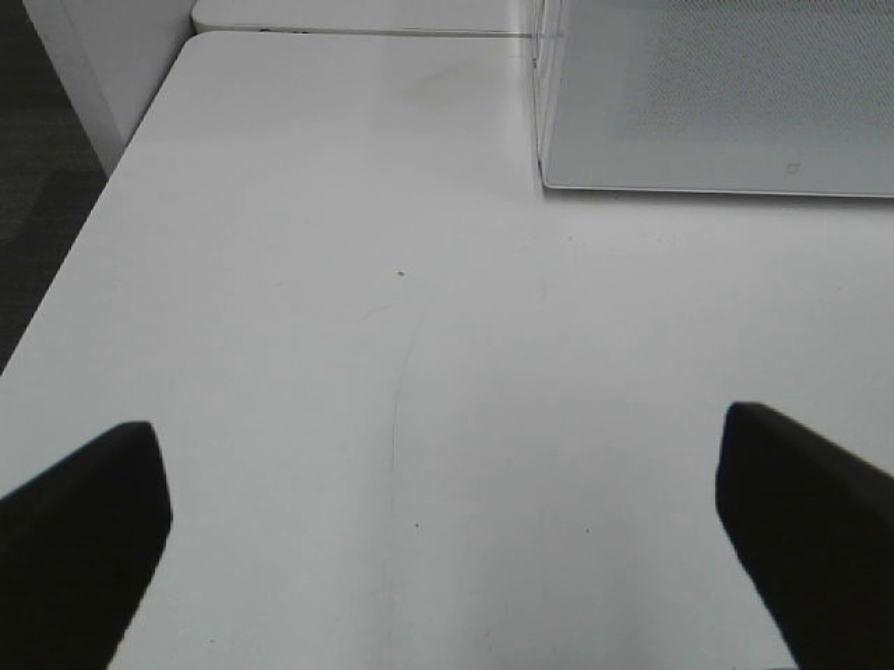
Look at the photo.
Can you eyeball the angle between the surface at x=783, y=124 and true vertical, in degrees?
0
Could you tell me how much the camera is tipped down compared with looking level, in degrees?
52
